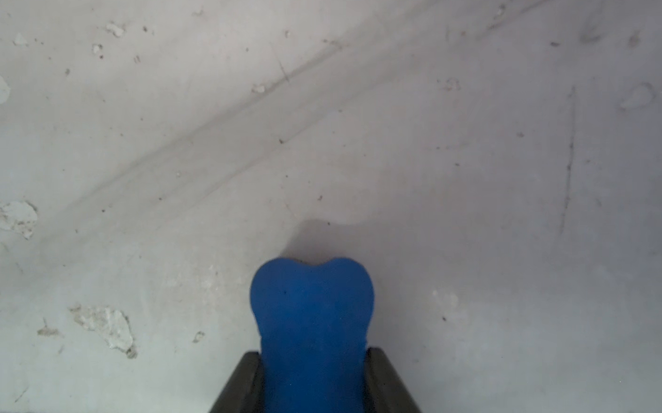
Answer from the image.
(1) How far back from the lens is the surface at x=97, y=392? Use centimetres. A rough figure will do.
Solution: 13 cm
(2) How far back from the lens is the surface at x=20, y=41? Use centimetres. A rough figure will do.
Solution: 11 cm
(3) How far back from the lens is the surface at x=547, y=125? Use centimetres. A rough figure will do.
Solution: 10 cm
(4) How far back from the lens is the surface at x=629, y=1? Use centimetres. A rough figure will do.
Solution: 10 cm
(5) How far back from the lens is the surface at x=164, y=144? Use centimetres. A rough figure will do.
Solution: 11 cm
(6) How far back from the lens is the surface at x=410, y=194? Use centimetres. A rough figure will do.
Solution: 11 cm
